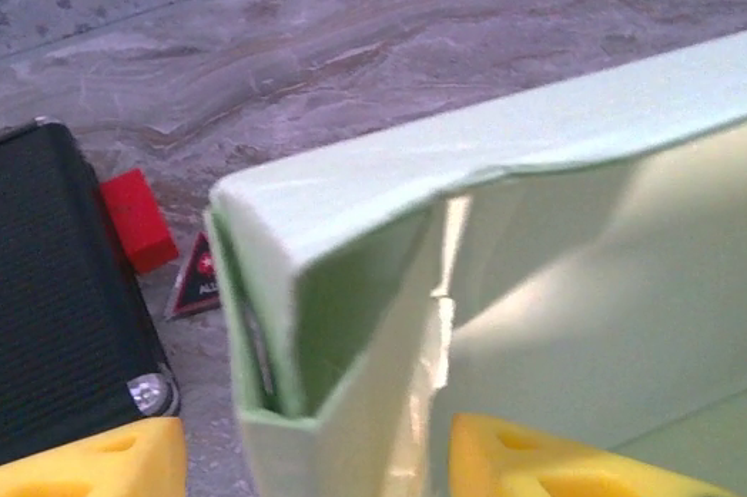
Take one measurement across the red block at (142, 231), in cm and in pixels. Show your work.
Actual span ≈ 6.6 cm
Edge pixels: (118, 177), (158, 267)
Apparent span = sqrt((158 - 118)^2 + (267 - 177)^2) = 98 px
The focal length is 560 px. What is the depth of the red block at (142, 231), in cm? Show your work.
Distance = focal length * actual span / apparent span = 560 * 6.6 / 98 = 37.7 cm
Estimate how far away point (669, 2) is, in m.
0.466
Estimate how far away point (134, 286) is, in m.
0.334
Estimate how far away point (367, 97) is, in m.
0.432
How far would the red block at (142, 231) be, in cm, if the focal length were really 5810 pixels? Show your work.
Distance = focal length * actual span / apparent span = 5810 * 6.6 / 98 = 391.3 cm
